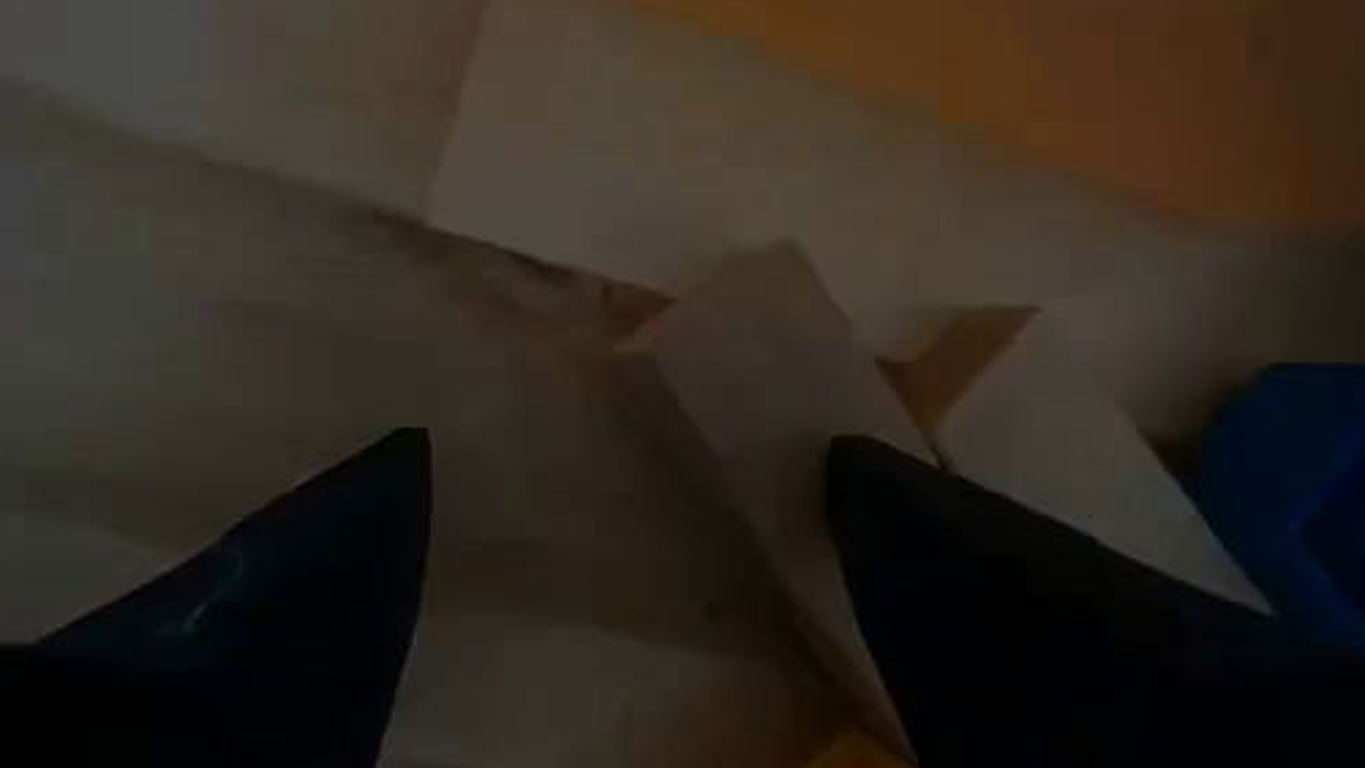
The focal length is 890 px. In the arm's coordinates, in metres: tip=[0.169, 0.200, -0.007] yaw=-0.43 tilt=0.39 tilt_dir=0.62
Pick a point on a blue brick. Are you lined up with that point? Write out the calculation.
Blue brick: at (1322, 472)
Going straight down, the gripper lands at: (632, 455)
Error right in the image ~ 0.096 m
Error up in the image ~ -0.003 m
Image right, in the arm's axes = (cos(yaw), sin(yaw)) = (cos(-0.43), sin(-0.43)) = (0.909, -0.417)
Image up, in the arm's axes = (-sin(yaw), cos(yaw)) = (0.417, 0.909)
Move = error right * image right + error up * image up = 0.096 * (0.909, -0.417) + (-0.003) * (0.417, 0.909) = (0.086, -0.043) m
Goal = tip + move = (0.169, 0.200) + (0.086, -0.043) = (0.255, 0.157) m
Distance to move = sqrt(0.086**2 + (-0.043)**2) = 0.096 m
Lined up (within 0.02 m)? 0.096 >= 0.02, so no
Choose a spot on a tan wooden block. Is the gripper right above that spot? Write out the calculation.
Tan wooden block: at (769, 404)
Going straight down, the gripper lands at: (632, 455)
Error right in the image ~ 0.015 m
Error up in the image ~ 0.007 m
Image right, in the arm's axes = (cos(yaw), sin(yaw)) = (cos(-0.43), sin(-0.43)) = (0.909, -0.417)
Image up, in the arm's axes = (-sin(yaw), cos(yaw)) = (0.417, 0.909)
Move = error right * image right + error up * image up = 0.015 * (0.909, -0.417) + 0.007 * (0.417, 0.909) = (0.017, 0.000) m
Goal = tip + move = (0.169, 0.200) + (0.017, 0.000) = (0.186, 0.200) m
Distance to move = sqrt(0.017**2 + 0.000**2) = 0.017 m
Lined up (within 0.02 m)? 0.017 < 0.02, so yes
